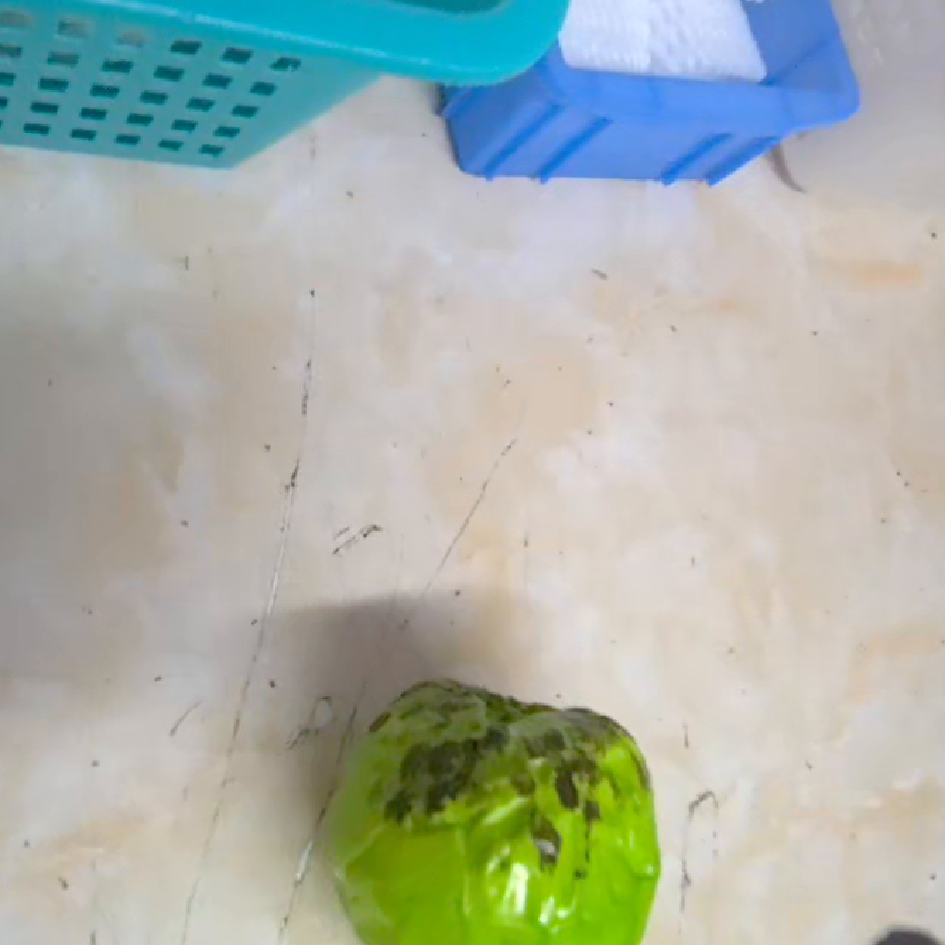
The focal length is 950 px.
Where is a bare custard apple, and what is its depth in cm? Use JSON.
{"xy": [497, 858], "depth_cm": 18.1}
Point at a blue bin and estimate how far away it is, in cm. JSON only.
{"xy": [653, 119], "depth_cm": 27.2}
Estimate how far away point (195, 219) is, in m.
0.261
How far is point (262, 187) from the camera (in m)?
0.273
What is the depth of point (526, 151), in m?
0.298
